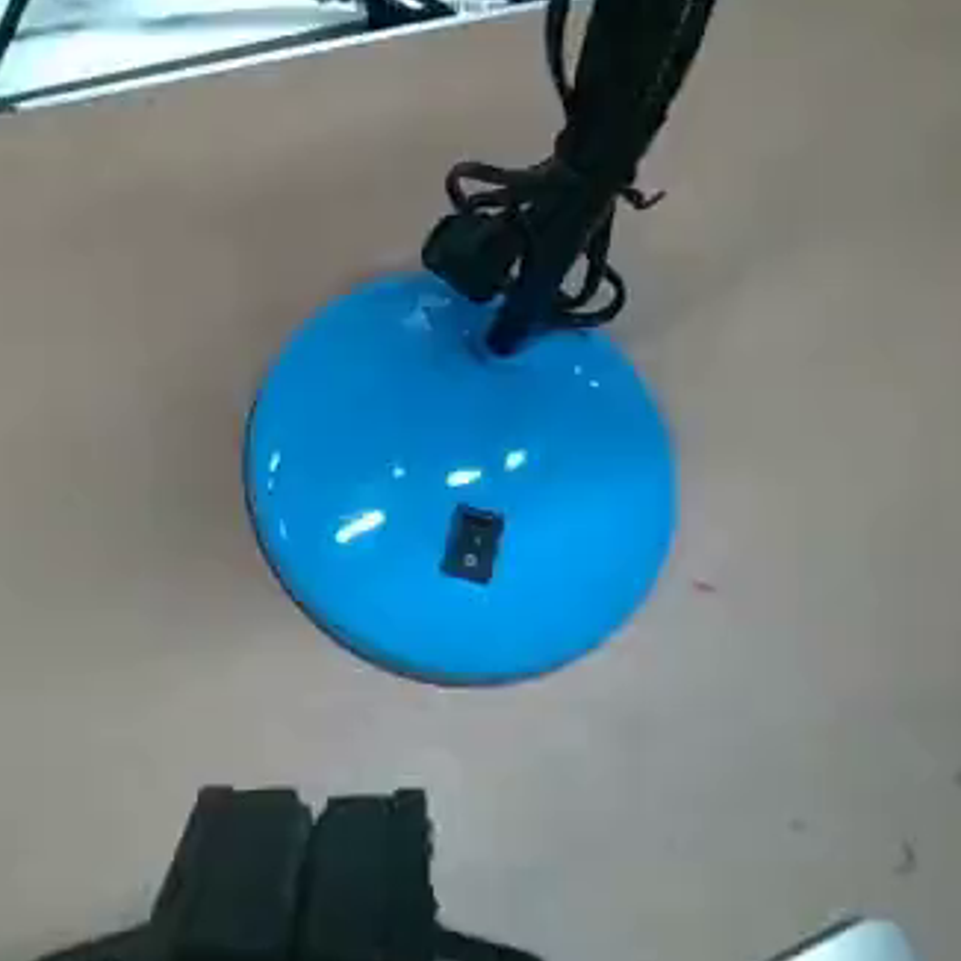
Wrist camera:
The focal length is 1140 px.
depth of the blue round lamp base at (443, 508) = 358 mm.
